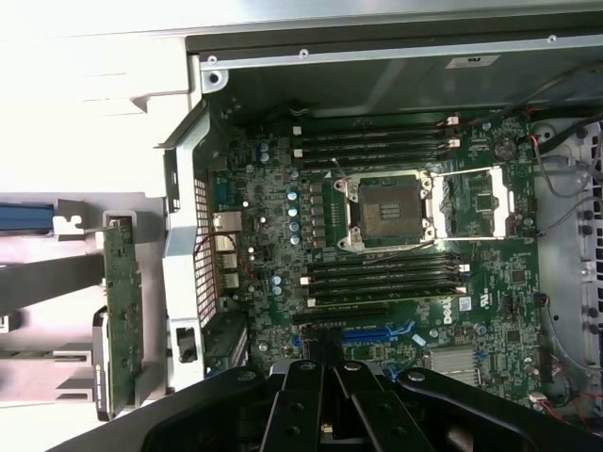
Measured from the camera, the farther of the gpu @ 122,310 and the spot at pixel 40,407 is the spot at pixel 40,407.
The distance between the lens and the spot at pixel 465,189 is 35.3 cm.
The camera is separated from the spot at pixel 152,252 by 36.6 cm.
Taking depth into account, the gpu @ 122,310 and the spot at pixel 79,25 are 21.1 cm apart.
In camera coordinates, the spot at pixel 79,25 has a depth of 19.8 cm.
The camera is separated from the spot at pixel 147,378 by 34.7 cm.
